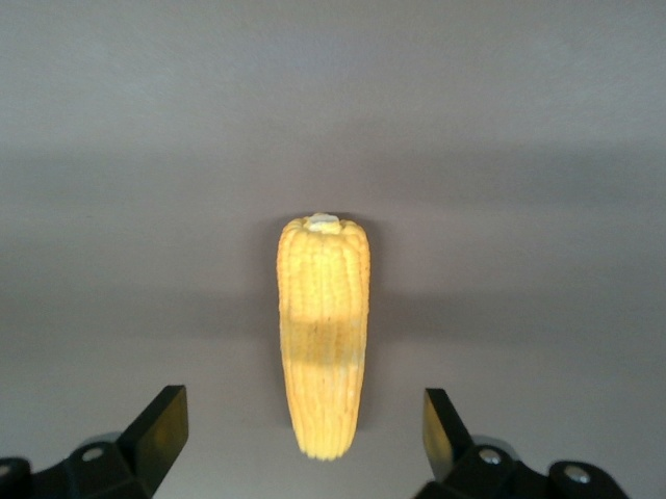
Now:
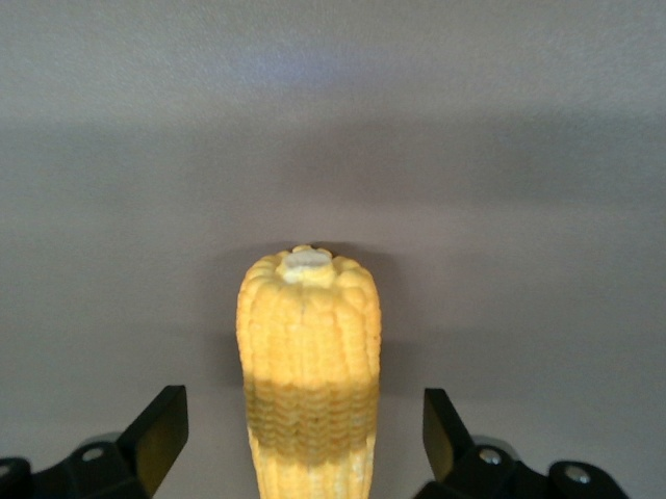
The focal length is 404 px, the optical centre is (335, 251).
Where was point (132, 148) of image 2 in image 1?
[206, 148]
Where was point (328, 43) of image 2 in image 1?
[337, 83]
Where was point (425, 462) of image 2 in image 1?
[402, 375]
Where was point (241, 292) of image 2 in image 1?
[282, 238]
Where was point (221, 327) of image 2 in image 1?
[259, 274]
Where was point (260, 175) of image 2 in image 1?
[291, 167]
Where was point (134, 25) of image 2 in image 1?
[214, 70]
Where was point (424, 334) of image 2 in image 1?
[400, 277]
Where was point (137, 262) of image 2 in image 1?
[203, 227]
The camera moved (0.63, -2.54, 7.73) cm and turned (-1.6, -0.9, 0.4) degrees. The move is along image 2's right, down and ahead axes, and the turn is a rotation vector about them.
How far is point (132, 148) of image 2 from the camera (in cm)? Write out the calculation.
In image 1: (206, 148)
Lens distortion: small
Without the rotation = (206, 148) rotated by (1.6, 0.9, -0.4) degrees = (211, 137)
Disparity in x = 211 - 132 = 79 px
Pixels from centre = 211 - 335 = -124 px
Depth = (focal length × move right - pixels from centre × move ahead) / disparity = (404 × 0.63 - (-124) × 7.73) / 79 = (254.52 - (-958.52)) / 79 = 1213.04 / 79 = 15.4 cm
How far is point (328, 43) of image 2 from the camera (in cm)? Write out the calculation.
In image 1: (337, 83)
Lens distortion: small
Without the rotation = (337, 83) rotated by (1.6, 0.9, -0.4) degrees = (342, 70)
Disparity in y = 70 - 43 = 27 px
Pixels from centre = 70 - 251 = -181 px
Depth = (focal length × move down - pixels from centre × move ahead) / disparity = (404 × (-2.54) - (-181) × 7.73) / 27 = (-1026.16 - (-1399.13)) / 27 = 372.97 / 27 = 13.8 cm
